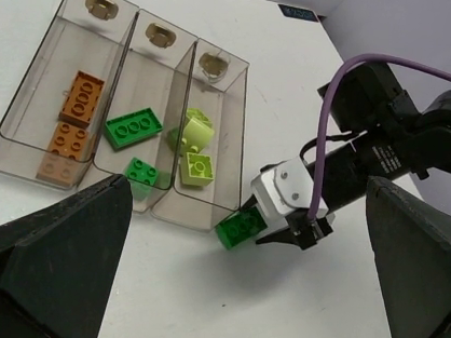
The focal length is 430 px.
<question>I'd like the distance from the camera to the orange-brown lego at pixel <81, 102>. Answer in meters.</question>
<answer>Approximately 0.46 m</answer>
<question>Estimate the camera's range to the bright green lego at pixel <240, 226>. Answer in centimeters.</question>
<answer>Approximately 48 cm</answer>
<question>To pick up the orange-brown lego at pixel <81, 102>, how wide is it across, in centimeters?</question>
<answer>Approximately 3 cm</answer>
